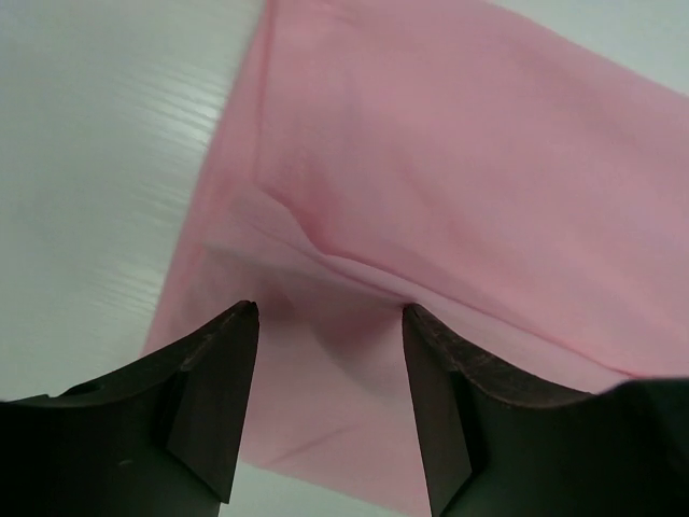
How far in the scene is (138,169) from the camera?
0.523 ft

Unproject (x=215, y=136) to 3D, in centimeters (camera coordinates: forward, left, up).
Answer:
(15.9, 5.0, 4.9)

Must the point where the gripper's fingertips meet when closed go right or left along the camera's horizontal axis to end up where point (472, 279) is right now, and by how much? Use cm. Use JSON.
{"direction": "right", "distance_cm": 5.9}

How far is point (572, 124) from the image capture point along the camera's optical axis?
0.554ft

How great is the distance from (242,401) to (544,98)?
15.9 cm

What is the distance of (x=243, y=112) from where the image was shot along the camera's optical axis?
0.16m

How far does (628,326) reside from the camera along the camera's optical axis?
0.19 meters

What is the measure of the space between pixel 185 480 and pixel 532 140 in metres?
0.17

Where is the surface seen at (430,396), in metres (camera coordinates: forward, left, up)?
(0.105, -0.021, -0.033)

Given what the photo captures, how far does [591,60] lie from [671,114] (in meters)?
0.04

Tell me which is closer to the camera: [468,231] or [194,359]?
[194,359]

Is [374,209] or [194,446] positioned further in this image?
[374,209]

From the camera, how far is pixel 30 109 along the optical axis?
5.98 inches

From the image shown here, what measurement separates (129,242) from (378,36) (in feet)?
0.41

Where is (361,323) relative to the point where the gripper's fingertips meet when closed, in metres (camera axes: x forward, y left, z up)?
(0.029, -0.012, -0.009)

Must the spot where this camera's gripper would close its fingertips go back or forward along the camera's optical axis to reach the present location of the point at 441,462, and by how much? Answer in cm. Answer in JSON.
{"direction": "back", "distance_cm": 5.7}

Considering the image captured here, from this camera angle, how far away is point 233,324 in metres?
0.12

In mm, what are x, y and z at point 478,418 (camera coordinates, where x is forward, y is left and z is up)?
(67, -21, -25)

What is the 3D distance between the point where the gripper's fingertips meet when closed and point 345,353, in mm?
39

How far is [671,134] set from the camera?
0.17 m

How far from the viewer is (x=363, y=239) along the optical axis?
17.2cm

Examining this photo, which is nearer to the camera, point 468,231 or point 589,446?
point 589,446

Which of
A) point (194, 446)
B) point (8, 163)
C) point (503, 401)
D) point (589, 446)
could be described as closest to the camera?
point (589, 446)

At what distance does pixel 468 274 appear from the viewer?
7.03 inches

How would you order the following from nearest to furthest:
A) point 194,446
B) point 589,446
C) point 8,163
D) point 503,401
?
point 589,446, point 503,401, point 194,446, point 8,163

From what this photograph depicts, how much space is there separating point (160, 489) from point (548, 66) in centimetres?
18.6

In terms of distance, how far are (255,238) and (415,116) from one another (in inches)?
3.10
